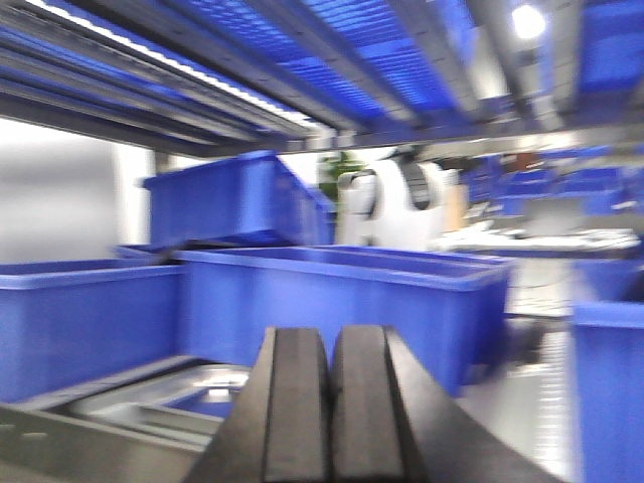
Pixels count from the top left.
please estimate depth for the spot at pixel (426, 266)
93.7 centimeters

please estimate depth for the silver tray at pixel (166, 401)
66.6 centimeters

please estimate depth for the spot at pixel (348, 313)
67.0 centimeters

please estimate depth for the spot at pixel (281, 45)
80.9 centimeters

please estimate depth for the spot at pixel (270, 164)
99.3 centimeters

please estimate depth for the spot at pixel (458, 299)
60.5 centimeters

